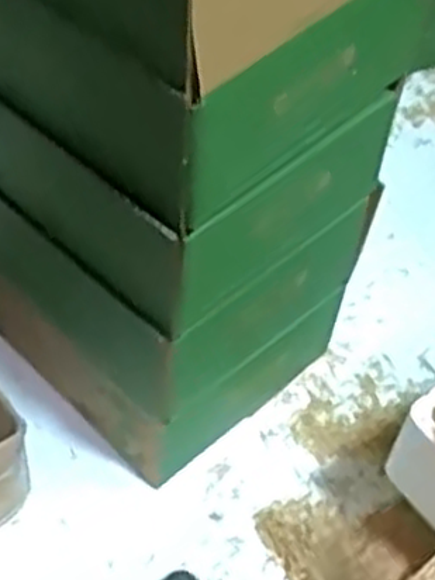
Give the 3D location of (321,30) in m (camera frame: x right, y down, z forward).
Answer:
(0.052, -0.130, 0.465)

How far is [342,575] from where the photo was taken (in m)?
0.653

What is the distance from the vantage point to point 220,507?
69.0cm

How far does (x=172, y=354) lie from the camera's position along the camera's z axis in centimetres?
58.1

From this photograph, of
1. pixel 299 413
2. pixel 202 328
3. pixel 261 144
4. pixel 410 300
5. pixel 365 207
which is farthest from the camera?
pixel 410 300

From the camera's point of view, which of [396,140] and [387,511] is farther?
[396,140]

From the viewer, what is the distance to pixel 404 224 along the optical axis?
893 millimetres

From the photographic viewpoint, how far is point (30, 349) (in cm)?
75.9

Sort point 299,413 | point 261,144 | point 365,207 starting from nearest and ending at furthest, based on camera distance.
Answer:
point 261,144
point 365,207
point 299,413

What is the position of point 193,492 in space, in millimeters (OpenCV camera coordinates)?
(-18, 146, 696)

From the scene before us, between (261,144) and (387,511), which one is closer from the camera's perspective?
(261,144)

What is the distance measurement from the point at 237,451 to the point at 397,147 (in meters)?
0.402

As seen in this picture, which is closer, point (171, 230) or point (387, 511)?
point (171, 230)

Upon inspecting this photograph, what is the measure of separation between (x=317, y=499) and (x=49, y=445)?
0.201m

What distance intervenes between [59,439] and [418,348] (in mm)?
308

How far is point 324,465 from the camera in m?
0.721

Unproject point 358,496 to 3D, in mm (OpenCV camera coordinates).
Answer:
(101, 149, 706)

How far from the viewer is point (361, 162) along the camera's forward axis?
60.3 centimetres

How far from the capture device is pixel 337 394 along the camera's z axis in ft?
2.515

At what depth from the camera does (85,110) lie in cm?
49.8

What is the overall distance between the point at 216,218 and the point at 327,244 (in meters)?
0.155

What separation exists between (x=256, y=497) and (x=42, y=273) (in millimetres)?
227

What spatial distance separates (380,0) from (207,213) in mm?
144
